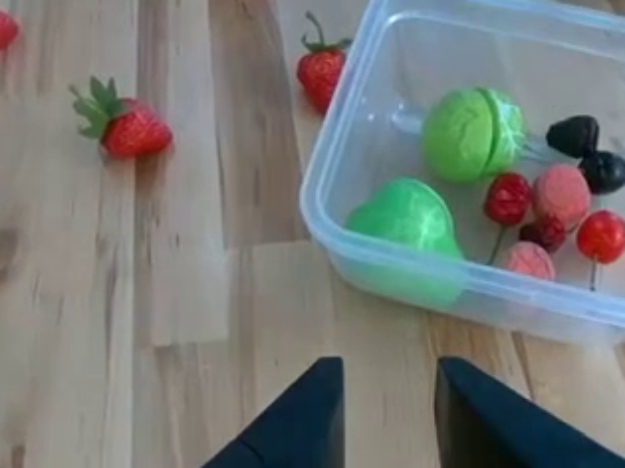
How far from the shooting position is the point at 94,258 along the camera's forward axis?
310 millimetres

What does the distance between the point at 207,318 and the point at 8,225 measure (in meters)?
0.110

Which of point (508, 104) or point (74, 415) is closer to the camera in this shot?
point (74, 415)

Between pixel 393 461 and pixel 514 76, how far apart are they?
0.240m

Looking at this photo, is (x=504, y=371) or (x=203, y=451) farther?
(x=504, y=371)

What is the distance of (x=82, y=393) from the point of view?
0.274 meters

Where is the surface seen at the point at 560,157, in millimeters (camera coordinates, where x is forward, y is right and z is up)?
(354, 137, 42)

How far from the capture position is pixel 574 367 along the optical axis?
0.949 ft

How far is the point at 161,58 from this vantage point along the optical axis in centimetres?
38.1

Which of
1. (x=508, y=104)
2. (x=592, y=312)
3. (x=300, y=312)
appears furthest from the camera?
(x=508, y=104)

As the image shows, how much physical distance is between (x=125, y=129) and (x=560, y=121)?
8.96 inches

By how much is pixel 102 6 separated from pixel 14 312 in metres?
0.203

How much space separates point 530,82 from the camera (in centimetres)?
38.5

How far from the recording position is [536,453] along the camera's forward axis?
6.9cm

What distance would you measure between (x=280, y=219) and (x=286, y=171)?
3.0 centimetres

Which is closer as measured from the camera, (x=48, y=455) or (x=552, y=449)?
(x=552, y=449)

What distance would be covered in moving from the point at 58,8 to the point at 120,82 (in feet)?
0.238

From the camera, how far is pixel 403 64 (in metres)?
0.383

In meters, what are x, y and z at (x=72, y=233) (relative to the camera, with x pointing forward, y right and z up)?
(0.317, -0.116, 0.000)

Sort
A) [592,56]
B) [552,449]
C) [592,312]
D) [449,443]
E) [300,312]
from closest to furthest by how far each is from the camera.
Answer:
1. [552,449]
2. [449,443]
3. [592,312]
4. [300,312]
5. [592,56]

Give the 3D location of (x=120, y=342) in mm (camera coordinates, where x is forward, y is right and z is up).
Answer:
(288, -85, -48)

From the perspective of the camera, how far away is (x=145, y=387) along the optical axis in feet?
0.909

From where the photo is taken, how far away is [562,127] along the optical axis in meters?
0.343
